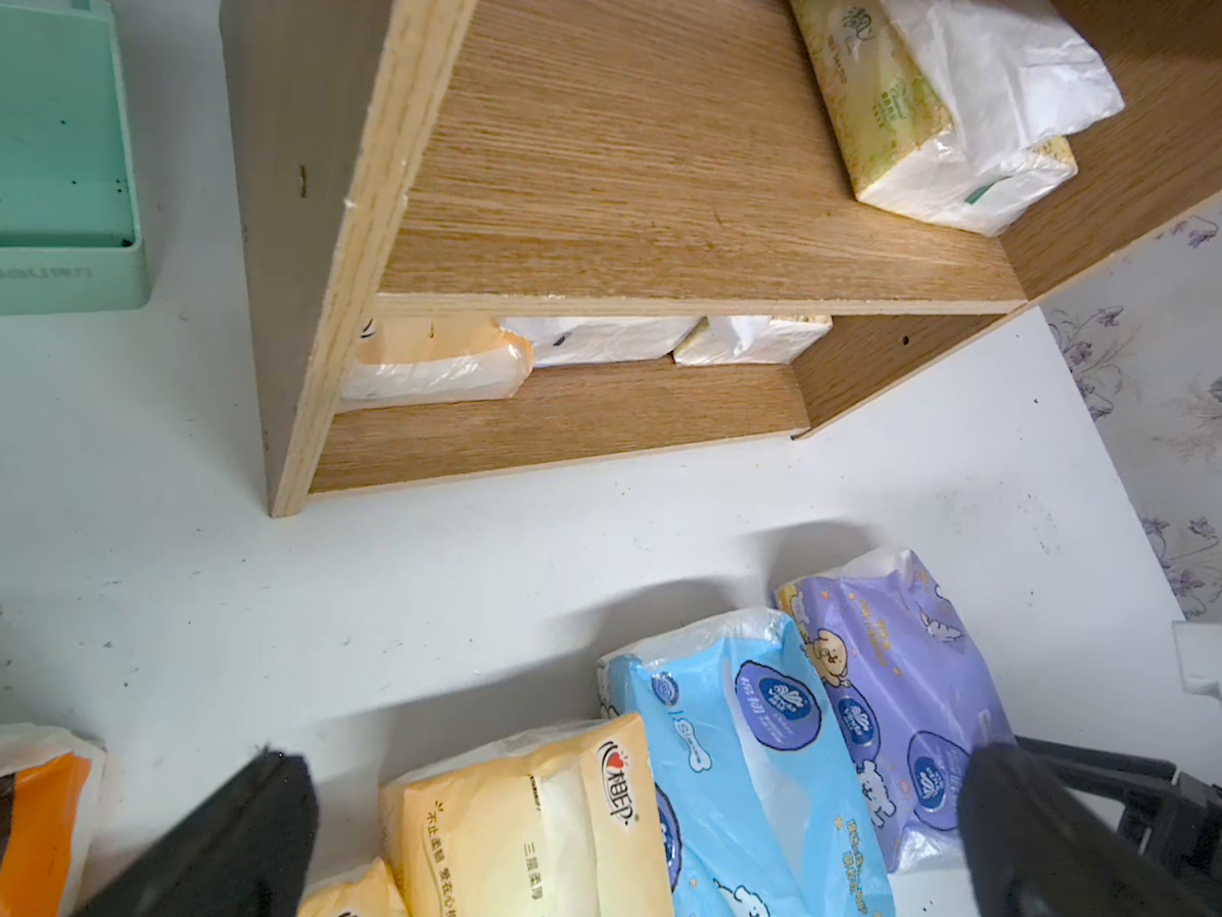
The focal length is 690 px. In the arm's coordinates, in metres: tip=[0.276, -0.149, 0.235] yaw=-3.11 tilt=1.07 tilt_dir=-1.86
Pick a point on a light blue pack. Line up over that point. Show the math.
Light blue pack: pixel (780, 885)
Spot straight below the gripper: (353, 797)
Error right in the picture ≈ 0.161 m
Error up in the picture ≈ -0.031 m
Picture right, in the arm's axes = (cos(yaw), sin(yaw)) = (cos(-3.11), sin(-3.11)) = (-1.000, -0.032)
Picture up, in the arm's axes = (-sin(yaw), cos(yaw)) = (0.032, -1.000)
Move = error right × picture right + error up × picture up = 0.161 × (-1.000, -0.032) + (-0.031) × (0.032, -1.000) = (-0.162, 0.026) m
Target = tip + move = (0.276, -0.149) + (-0.162, 0.026) = (0.114, -0.123) m
Distance to move = √((-0.162)² + 0.026²) = 0.164 m
Lined up before moving (within 0.02 m)? 0.164 ≥ 0.02, so no
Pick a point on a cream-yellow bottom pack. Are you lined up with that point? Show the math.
Cream-yellow bottom pack: pixel (527, 855)
Spot straight below the gripper: (353, 797)
Error right in the picture ≈ 0.052 m
Error up in the picture ≈ -0.018 m
Picture right, in the arm's axes = (cos(yaw), sin(yaw)) = (cos(-3.11), sin(-3.11)) = (-1.000, -0.032)
Picture up, in the arm's axes = (-sin(yaw), cos(yaw)) = (0.032, -1.000)
Move = error right × picture right + error up × picture up = 0.052 × (-1.000, -0.032) + (-0.018) × (0.032, -1.000) = (-0.053, 0.016) m
Target = tip + move = (0.276, -0.149) + (-0.053, 0.016) = (0.223, -0.133) m
Distance to move = √((-0.053)² + 0.016²) = 0.055 m
Lined up (within 0.02 m)? 0.055 ≥ 0.02, so no
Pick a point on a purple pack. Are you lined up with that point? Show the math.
Purple pack: pixel (889, 646)
Spot straight below the gripper: (353, 797)
Error right in the picture ≈ 0.249 m
Error up in the picture ≈ 0.064 m
Picture right, in the arm's axes = (cos(yaw), sin(yaw)) = (cos(-3.11), sin(-3.11)) = (-1.000, -0.032)
Picture up, in the arm's axes = (-sin(yaw), cos(yaw)) = (0.032, -1.000)
Move = error right × picture right + error up × picture up = 0.249 × (-1.000, -0.032) + 0.064 × (0.032, -1.000) = (-0.247, -0.072) m
Target = tip + move = (0.276, -0.149) + (-0.247, -0.072) = (0.029, -0.221) m
Distance to move = √((-0.247)² + (-0.072)²) = 0.257 m
Lined up (within 0.02 m)? 0.257 ≥ 0.02, so no
